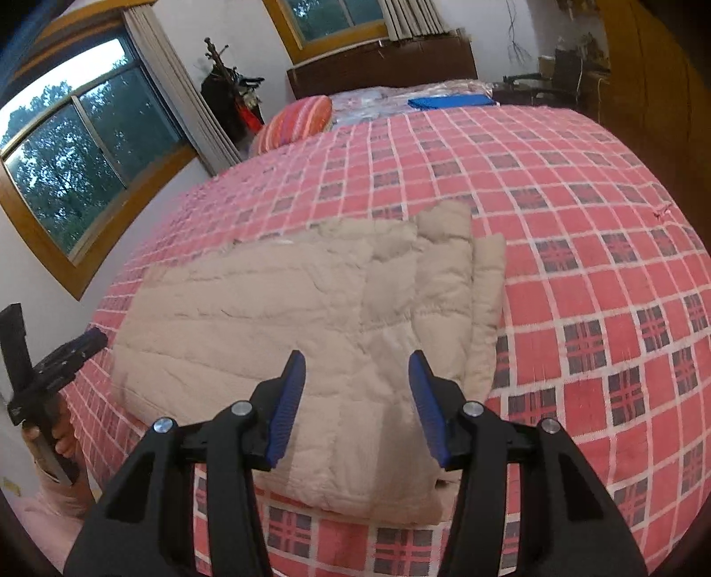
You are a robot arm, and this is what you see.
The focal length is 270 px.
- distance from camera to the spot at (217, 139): 1698mm
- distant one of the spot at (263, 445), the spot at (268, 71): The spot at (268, 71)
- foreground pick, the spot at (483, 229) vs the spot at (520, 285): The spot at (520, 285)
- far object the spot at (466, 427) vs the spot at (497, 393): The spot at (497, 393)
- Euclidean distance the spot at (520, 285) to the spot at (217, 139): 2274mm
